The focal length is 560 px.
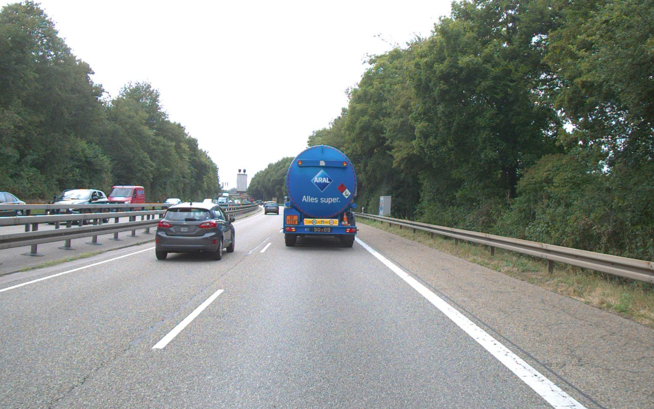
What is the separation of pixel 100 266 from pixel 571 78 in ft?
42.9

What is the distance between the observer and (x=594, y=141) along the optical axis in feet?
59.6

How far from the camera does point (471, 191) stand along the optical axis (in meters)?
29.0

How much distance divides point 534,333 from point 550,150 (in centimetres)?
1978

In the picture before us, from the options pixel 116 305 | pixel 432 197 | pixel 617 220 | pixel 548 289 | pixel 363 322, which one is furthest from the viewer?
pixel 432 197

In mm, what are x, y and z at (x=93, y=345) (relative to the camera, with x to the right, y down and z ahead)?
(-2434, 1400, 5921)

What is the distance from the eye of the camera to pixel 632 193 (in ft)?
47.7

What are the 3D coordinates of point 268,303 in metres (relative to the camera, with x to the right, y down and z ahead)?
(-0.89, 1.43, 8.57)

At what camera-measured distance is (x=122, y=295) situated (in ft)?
30.0

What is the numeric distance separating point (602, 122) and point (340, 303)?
10.7m

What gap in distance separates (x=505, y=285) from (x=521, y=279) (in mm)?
1167

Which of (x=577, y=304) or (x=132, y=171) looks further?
(x=132, y=171)

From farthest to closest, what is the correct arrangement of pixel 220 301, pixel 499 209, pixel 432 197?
pixel 432 197, pixel 499 209, pixel 220 301

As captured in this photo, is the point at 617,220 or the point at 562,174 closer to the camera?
the point at 617,220

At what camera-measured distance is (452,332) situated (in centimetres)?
681

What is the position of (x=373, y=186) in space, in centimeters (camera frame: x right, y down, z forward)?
(462, -169, 5603)

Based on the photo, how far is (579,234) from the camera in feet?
56.5

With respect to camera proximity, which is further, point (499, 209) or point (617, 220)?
point (499, 209)

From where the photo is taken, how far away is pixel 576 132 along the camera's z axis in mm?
18648

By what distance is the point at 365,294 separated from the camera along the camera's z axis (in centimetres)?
964

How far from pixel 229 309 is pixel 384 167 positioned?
41.8 m

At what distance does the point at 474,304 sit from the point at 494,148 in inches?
654

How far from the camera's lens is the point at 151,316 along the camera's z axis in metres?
7.51
